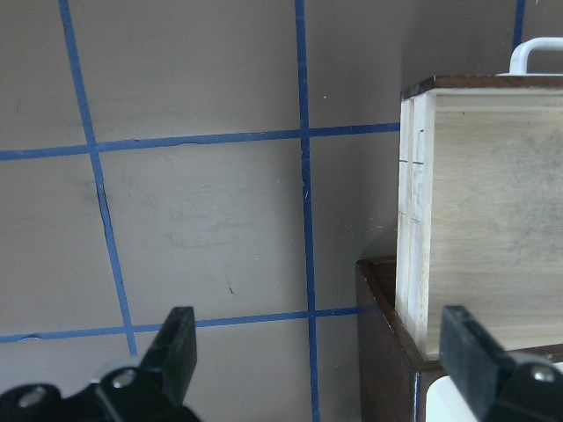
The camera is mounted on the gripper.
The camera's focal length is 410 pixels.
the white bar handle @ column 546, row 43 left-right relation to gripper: right
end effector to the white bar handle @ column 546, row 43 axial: 20 cm
